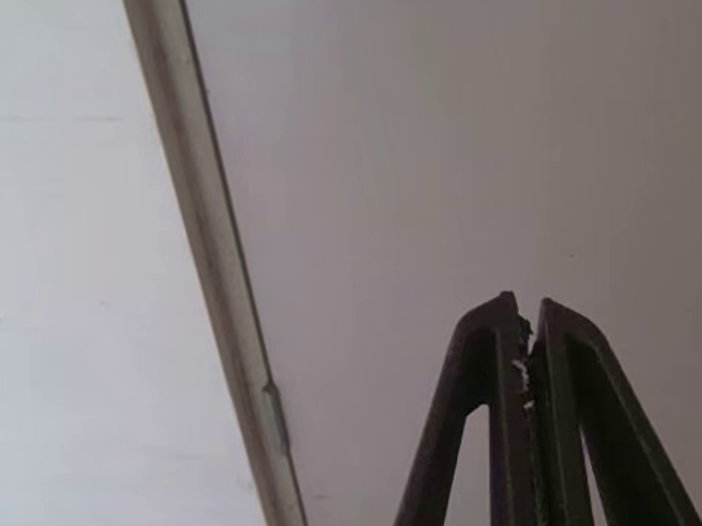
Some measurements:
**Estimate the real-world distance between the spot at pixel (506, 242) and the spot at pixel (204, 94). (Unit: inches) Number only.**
11.0

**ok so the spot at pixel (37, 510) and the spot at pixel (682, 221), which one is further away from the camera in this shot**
spot at pixel (37, 510)

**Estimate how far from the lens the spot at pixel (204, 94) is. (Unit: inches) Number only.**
31.8

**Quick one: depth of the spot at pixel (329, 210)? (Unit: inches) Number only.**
33.7

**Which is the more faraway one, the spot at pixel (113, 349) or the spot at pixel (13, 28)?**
spot at pixel (113, 349)

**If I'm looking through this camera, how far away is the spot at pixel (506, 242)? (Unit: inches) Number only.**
33.3

